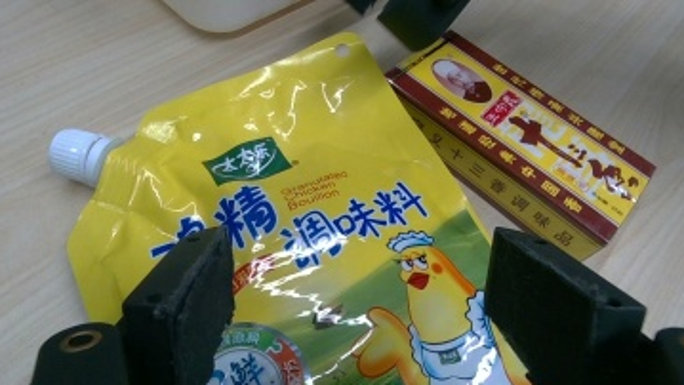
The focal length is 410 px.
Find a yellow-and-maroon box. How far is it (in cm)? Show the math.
Pixel: (551, 170)
Opposite edges: (398, 67), (624, 220)
Span in pixels = √((624 − 398)² + (220 − 67)²) = 273 px
Real span ≈ 11.8 cm
Depth = focal length × real span ÷ span in pixels = 410 × 11.8 ÷ 273 = 17.7 cm
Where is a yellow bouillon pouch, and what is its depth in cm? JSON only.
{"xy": [366, 368], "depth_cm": 12.5}
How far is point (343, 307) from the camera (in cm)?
13.5
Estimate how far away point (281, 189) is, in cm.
15.8
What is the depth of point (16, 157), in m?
0.173
